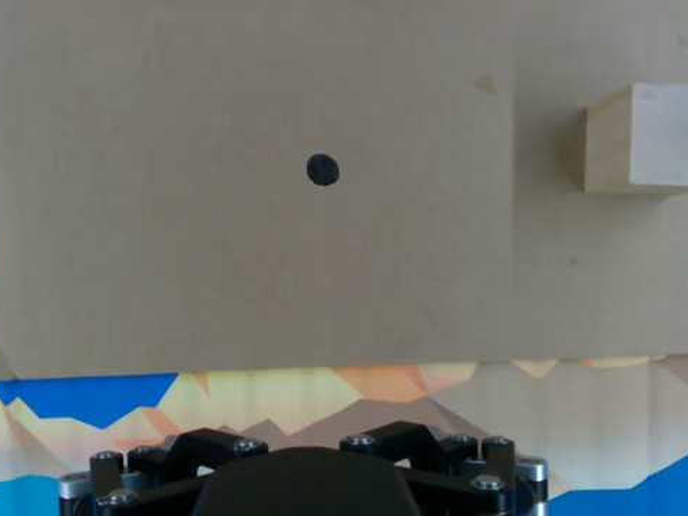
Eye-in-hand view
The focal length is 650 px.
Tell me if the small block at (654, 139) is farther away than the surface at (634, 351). Nope
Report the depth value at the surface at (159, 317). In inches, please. 17.0 inches
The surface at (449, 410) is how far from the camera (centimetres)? 44.9 centimetres
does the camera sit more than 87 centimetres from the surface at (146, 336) Nope
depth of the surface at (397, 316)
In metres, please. 0.442 metres
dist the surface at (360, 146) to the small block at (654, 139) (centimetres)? 17.6 centimetres
